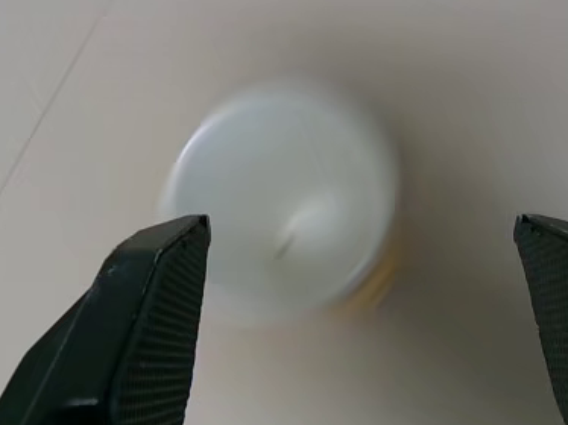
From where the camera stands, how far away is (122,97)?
0.328 m

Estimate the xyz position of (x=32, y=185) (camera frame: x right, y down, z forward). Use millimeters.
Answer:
(-139, -15, 333)

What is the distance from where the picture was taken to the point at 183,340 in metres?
0.084

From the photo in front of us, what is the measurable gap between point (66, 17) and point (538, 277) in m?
0.338

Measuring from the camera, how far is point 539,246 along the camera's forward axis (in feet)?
0.316

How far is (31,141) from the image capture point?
0.342 meters

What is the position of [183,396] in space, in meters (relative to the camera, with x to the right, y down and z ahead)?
(-0.014, 0.025, 0.084)

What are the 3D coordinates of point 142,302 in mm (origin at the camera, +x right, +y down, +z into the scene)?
(-16, 10, 71)

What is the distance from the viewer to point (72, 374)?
0.206 ft

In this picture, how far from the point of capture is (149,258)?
7.8 centimetres

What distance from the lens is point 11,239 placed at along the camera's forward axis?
0.329 meters

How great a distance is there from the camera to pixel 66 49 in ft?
1.153

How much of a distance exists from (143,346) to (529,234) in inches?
2.65

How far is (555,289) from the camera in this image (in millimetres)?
90
